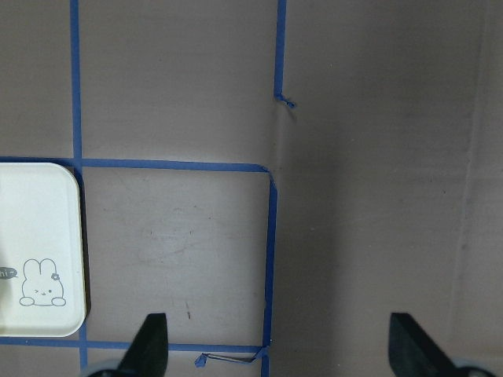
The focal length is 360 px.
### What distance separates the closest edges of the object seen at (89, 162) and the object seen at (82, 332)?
20.5 cm

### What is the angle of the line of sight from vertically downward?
8°

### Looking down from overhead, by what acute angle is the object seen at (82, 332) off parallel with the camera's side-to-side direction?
86°

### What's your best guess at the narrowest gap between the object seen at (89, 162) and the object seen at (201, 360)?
23.3 cm

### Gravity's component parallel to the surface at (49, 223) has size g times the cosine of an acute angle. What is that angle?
89°

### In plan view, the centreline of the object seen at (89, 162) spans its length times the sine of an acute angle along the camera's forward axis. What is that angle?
2°

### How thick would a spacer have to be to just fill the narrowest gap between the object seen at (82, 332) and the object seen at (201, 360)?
14.2 cm

